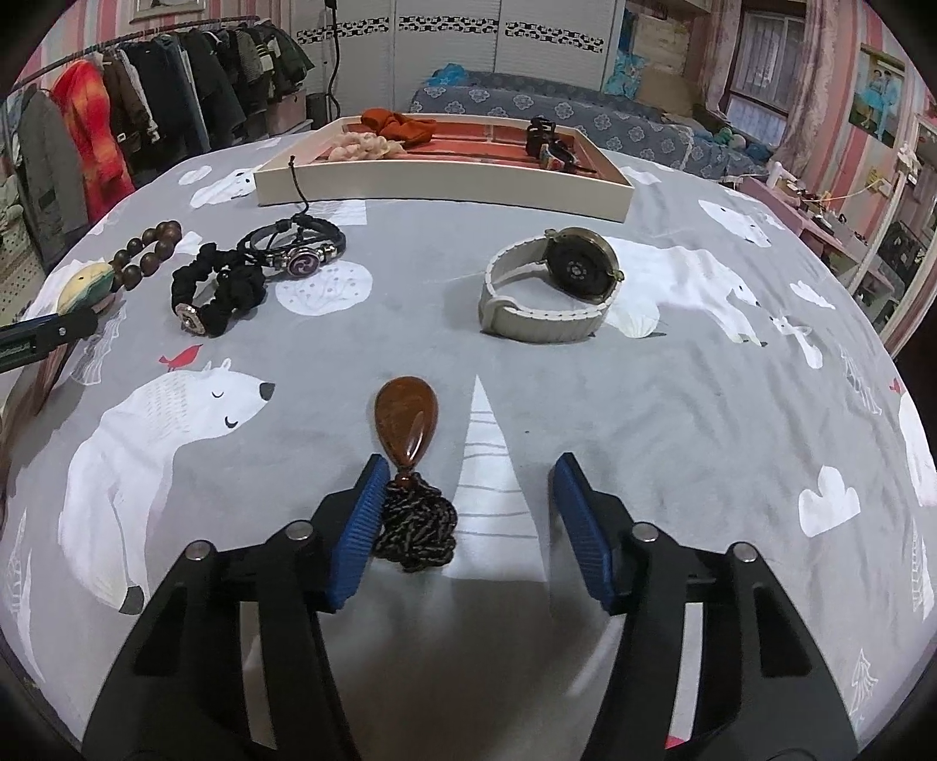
The scene depth at the brown oval clip located at (x=404, y=405) is 13.7 centimetres.
The span of the brown oval clip located at (x=404, y=405) from edge to edge is 2.1 centimetres.
As for the orange scrunchie located at (x=392, y=125) and the grey cloth located at (x=710, y=434), the farther away is the orange scrunchie.
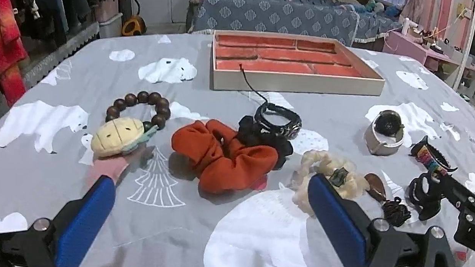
The scene depth at the red-lined tray located at (x=276, y=61) is 48.6 centimetres.
The span of the orange scrunchie located at (x=223, y=165) from edge to edge is 9.1 centimetres.
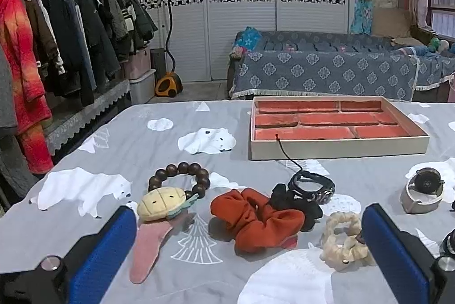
The scene depth at the red-lined tray located at (x=314, y=127) is 56.8 centimetres.
